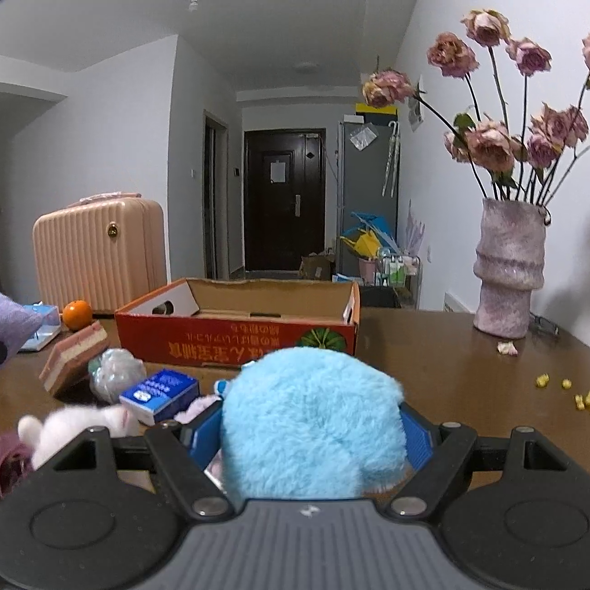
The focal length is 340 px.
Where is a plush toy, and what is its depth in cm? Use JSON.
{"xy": [311, 420], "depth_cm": 11.5}
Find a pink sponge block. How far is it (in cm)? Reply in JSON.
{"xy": [66, 365], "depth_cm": 28.9}
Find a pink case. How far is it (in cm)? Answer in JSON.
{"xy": [100, 250], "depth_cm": 55.7}
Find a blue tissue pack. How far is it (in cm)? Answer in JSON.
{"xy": [165, 394], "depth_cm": 31.2}
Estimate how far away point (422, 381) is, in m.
0.399
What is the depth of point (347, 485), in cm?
10.1
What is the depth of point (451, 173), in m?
1.399
